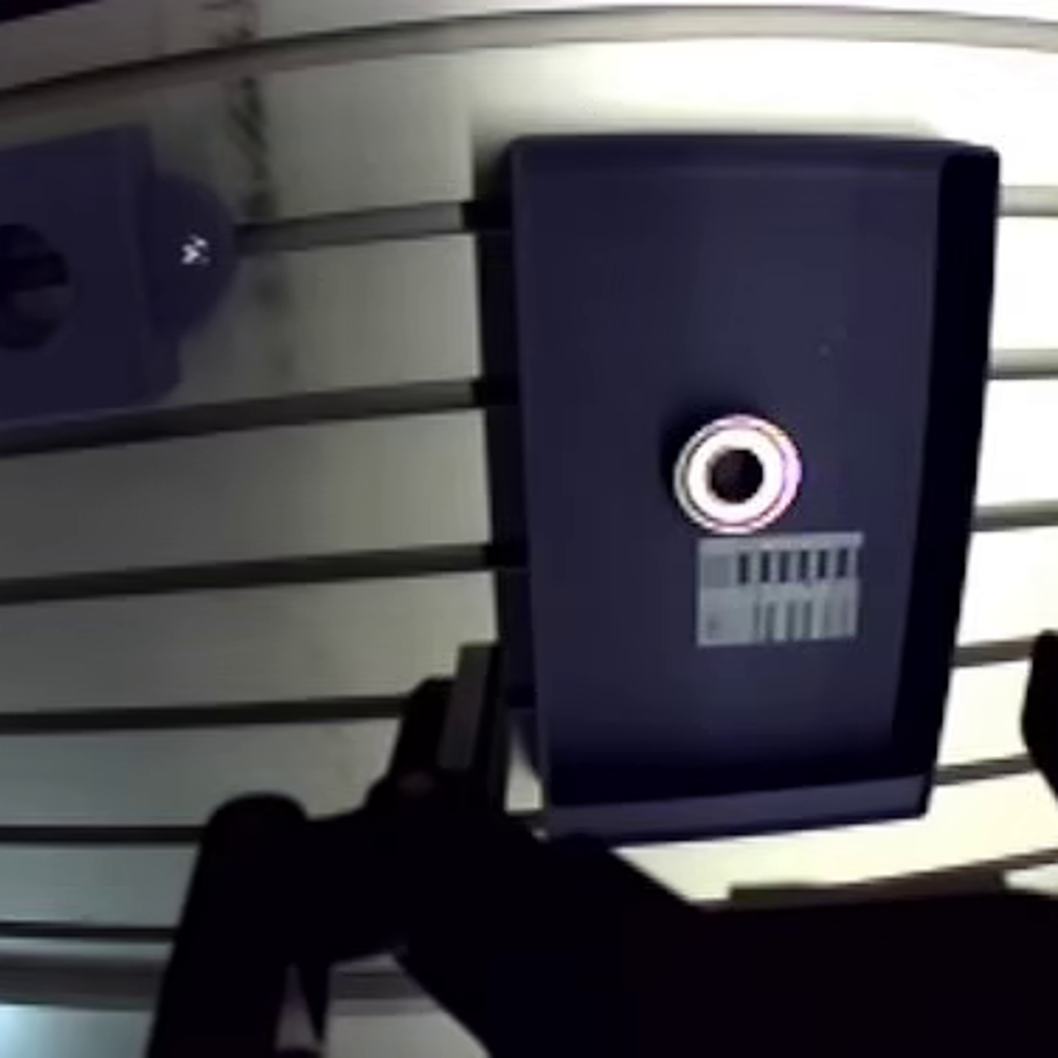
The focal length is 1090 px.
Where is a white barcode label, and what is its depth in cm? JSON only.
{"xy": [800, 592], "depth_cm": 32.3}
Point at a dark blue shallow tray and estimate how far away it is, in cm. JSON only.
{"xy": [606, 279], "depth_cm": 28.4}
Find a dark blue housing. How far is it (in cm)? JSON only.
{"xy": [32, 277], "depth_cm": 27.2}
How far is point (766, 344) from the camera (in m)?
0.293
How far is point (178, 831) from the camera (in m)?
0.361
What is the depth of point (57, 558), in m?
0.311
